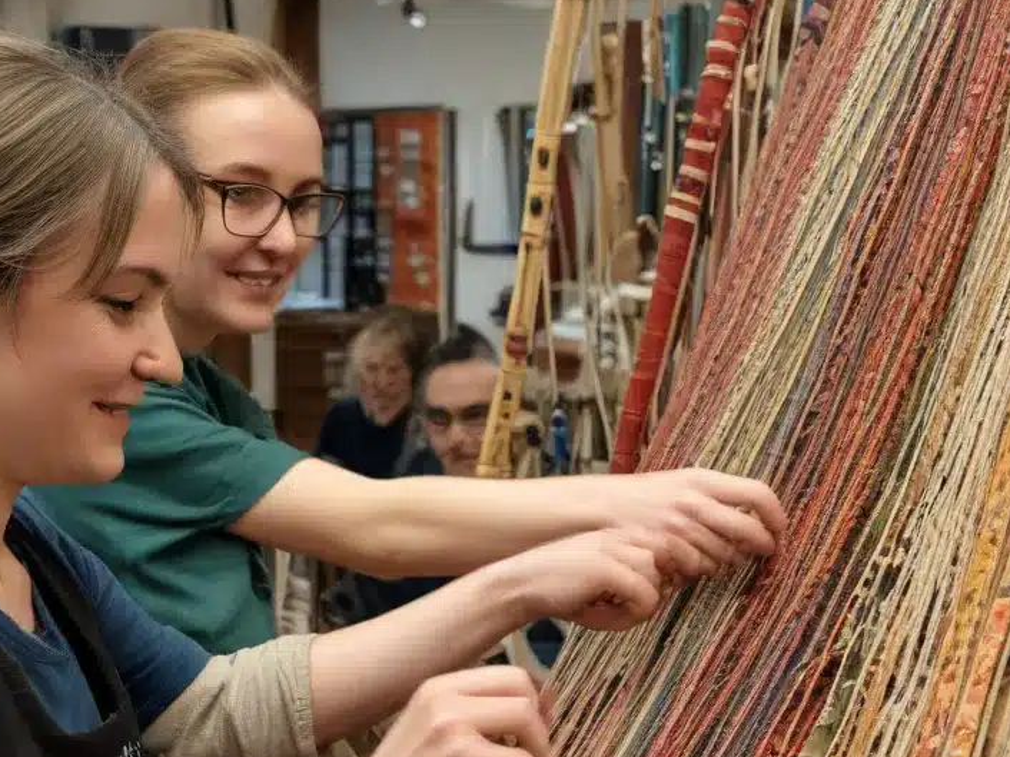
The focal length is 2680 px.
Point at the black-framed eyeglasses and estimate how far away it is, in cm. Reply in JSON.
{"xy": [272, 206], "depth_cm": 259.0}
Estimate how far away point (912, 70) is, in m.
2.246
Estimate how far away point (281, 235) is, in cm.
259.1
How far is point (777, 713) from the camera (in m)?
2.084
